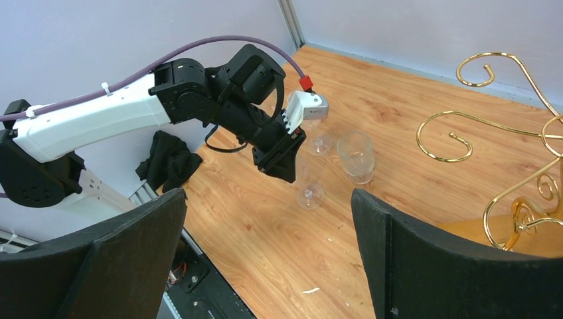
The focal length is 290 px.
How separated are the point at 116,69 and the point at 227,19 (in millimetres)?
344

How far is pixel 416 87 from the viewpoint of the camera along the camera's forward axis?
29.01 inches

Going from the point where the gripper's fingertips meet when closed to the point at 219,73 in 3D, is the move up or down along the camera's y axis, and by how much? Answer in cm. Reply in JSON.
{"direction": "up", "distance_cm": 14.0}

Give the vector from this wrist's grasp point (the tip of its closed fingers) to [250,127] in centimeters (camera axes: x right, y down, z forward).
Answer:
(-3.7, -6.5, 28.6)

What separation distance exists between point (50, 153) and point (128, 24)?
45.2cm

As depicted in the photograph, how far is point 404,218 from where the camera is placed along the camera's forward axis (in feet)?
0.330

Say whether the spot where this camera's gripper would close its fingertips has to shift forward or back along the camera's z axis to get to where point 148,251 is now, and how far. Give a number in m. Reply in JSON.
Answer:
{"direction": "back", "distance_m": 0.043}

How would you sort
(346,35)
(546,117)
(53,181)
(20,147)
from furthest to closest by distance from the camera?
(346,35), (546,117), (53,181), (20,147)

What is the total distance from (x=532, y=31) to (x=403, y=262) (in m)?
0.680

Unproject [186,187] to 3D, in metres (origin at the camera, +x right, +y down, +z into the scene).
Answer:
(-0.267, 0.085, 0.828)

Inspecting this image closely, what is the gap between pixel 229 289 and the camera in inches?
23.98

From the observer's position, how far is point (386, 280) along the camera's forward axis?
0.330 ft

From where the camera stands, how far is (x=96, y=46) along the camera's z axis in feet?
2.166

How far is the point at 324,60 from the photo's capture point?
0.928 metres

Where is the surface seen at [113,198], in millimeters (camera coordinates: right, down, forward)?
(-287, 70, 492)

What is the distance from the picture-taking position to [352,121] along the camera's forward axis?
29.51 inches

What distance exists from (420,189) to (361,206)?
52.2cm

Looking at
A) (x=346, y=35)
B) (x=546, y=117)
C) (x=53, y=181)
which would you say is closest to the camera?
(x=53, y=181)

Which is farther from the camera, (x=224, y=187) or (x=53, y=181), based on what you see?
(x=224, y=187)

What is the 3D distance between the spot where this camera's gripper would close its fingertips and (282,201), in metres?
0.546

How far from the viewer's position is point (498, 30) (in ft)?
1.870

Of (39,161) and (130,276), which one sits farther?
(39,161)

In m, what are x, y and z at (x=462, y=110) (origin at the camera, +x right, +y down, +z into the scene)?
(0.423, -0.109, 0.653)

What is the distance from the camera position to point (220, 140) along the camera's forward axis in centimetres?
89.0

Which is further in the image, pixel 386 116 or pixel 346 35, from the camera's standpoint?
pixel 346 35

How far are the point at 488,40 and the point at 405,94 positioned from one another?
198 millimetres

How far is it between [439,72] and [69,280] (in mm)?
856
